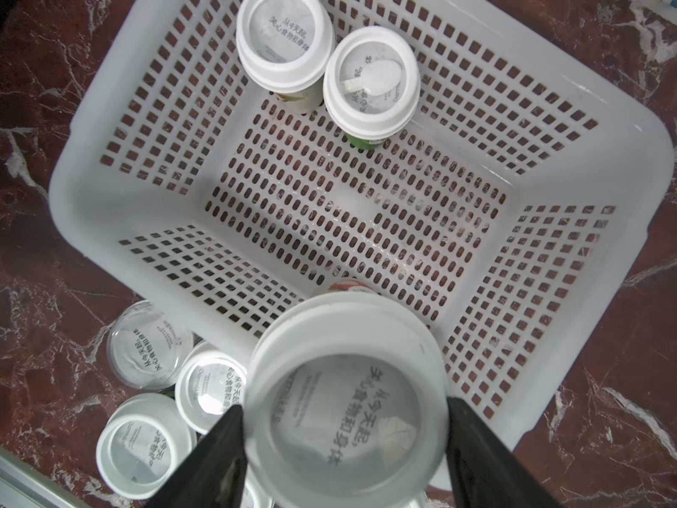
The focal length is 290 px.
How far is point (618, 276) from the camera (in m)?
0.181
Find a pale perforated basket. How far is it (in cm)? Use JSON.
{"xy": [222, 200], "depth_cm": 29.0}
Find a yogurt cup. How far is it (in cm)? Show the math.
Location: (284, 34)
Endpoints: (239, 57), (328, 57)
Apparent span = 328 - 239 = 89 px
True span ≈ 6.5 cm
Depth = focal length · true span / apparent span = 290 · 6.5 / 89 = 21.2 cm
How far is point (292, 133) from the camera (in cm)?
28.5
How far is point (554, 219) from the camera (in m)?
0.231
